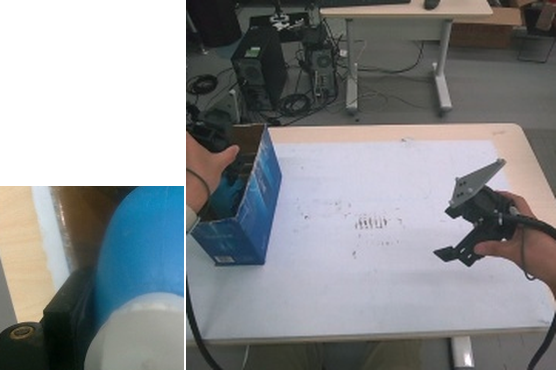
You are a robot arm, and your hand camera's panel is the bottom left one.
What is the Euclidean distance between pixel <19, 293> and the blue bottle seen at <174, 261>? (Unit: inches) 12.7 in
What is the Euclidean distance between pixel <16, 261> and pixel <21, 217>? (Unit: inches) 2.3 in
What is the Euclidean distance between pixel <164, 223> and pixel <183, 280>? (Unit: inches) 0.8 in
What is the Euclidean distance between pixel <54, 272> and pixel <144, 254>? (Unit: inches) 10.1 in
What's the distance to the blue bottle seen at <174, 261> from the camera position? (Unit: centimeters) 7.2 cm
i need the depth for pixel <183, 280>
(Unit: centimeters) 7.0 cm
